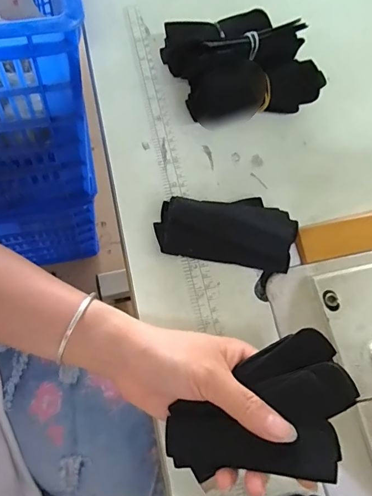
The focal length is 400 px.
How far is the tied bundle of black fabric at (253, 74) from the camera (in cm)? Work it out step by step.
Endpoints: (159, 50), (307, 27)
Actual size: about 14.9 cm
Size in the image = sqrt((307 - 159)^2 + (50 - 27)^2) = 150 px
Depth = focal length * actual size / size in the image = 400 * 14.9 / 150 = 39.7 cm
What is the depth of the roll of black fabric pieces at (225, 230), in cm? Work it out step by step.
Endpoints: (161, 215), (295, 240)
Actual size: about 12.5 cm
Size in the image = sqrt((295 - 161)^2 + (240 - 215)^2) = 136 px
Depth = focal length * actual size / size in the image = 400 * 12.5 / 136 = 36.8 cm
